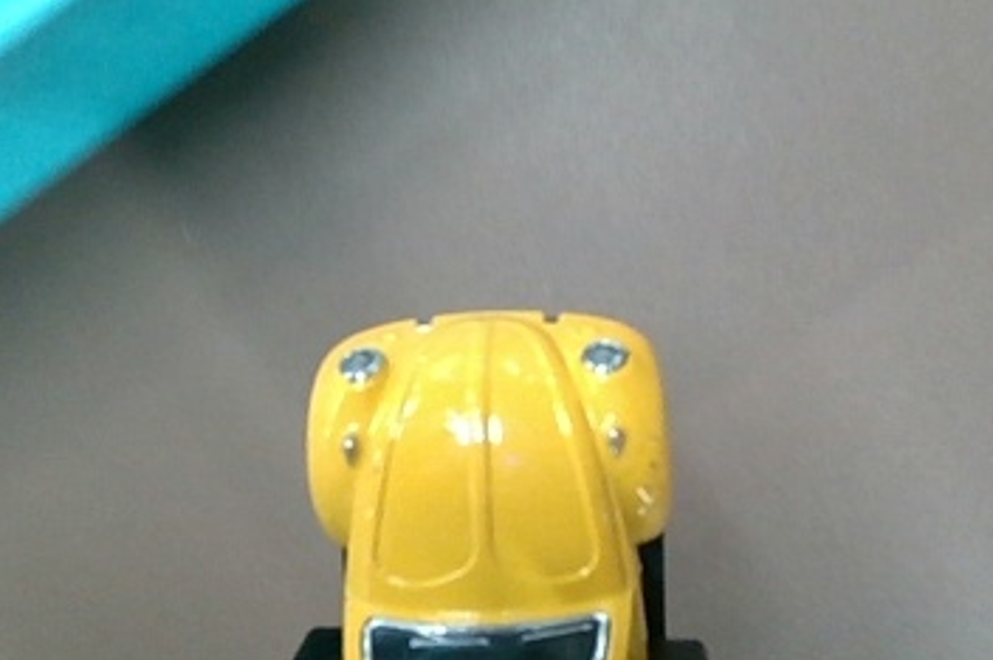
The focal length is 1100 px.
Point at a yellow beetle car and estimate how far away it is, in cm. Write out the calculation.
Pixel: (486, 449)
Opposite edges: (345, 650), (647, 650)
Span in pixels = 647 - 345 = 302 px
Real span ~ 3.8 cm
Distance from the camera = focal length * real span / span in pixels = 1100 * 3.8 / 302 = 13.8 cm
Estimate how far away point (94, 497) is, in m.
0.33
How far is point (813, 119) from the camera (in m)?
0.31
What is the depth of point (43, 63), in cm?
24.3
